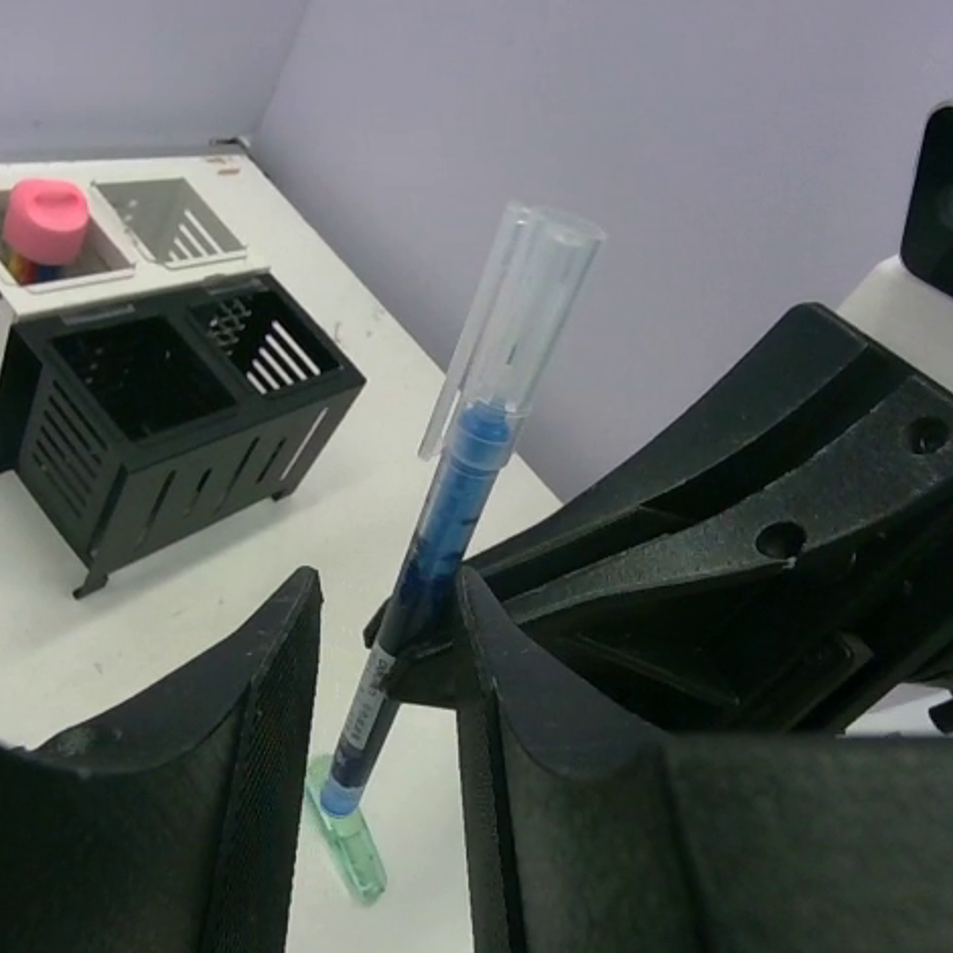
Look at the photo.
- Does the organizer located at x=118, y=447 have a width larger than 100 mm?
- yes
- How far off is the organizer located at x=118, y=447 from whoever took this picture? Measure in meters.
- 0.40 m
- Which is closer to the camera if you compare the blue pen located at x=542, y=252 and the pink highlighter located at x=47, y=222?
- the blue pen
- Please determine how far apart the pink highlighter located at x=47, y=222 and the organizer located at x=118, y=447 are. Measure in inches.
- 6 in
